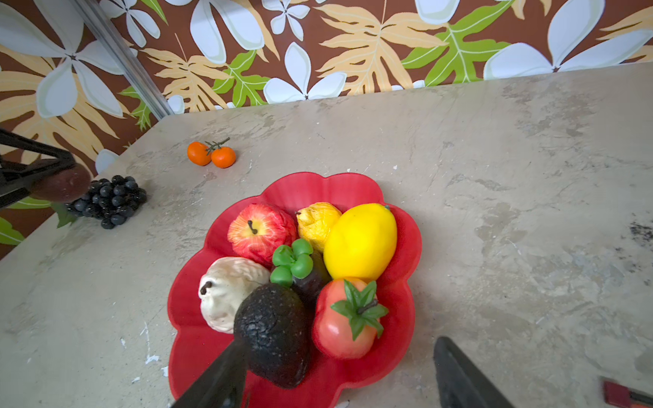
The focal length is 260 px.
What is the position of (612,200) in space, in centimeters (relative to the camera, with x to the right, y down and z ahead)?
(30.1, -0.4, 25.3)

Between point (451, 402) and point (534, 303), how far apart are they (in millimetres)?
214

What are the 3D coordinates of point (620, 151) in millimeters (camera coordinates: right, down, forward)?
(352, -59, 288)

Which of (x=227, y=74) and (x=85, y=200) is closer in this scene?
(x=85, y=200)

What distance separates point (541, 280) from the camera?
0.22 m

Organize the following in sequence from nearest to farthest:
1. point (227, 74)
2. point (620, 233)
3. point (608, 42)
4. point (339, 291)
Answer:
point (339, 291)
point (620, 233)
point (608, 42)
point (227, 74)

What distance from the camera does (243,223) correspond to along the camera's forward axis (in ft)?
0.89

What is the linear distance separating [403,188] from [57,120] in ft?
2.53

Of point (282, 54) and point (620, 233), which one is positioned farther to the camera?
point (282, 54)

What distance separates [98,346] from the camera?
12.42 inches

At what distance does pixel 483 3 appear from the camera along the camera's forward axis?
418 mm

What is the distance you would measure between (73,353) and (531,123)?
2.177 feet

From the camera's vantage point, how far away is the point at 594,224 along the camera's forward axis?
0.797ft

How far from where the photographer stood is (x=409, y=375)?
0.21 meters

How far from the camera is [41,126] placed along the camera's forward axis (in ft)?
1.92

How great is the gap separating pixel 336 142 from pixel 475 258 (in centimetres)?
28.8

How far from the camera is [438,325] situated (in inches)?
8.88

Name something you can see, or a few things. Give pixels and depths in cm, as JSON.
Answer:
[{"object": "apple", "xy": [260, 232], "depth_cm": 26.9}, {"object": "small lemon", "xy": [317, 219], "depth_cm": 27.7}, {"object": "avocado", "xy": [274, 336], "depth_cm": 18.6}, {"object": "dark fruit", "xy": [293, 263], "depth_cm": 24.1}, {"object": "big lemon", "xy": [361, 241], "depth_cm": 22.6}, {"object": "bowl", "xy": [329, 186], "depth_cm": 32.2}]
